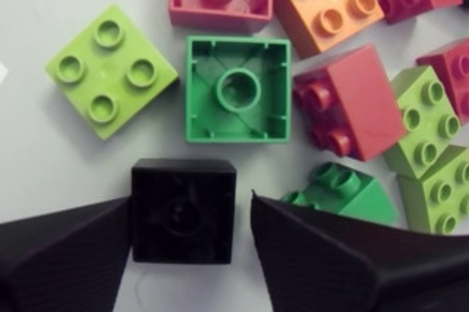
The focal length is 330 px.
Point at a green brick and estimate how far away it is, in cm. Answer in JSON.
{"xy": [110, 72], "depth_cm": 9.9}
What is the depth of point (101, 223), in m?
0.074
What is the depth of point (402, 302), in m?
0.037
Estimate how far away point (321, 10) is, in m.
0.099
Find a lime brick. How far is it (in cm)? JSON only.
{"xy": [430, 119], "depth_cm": 10.2}
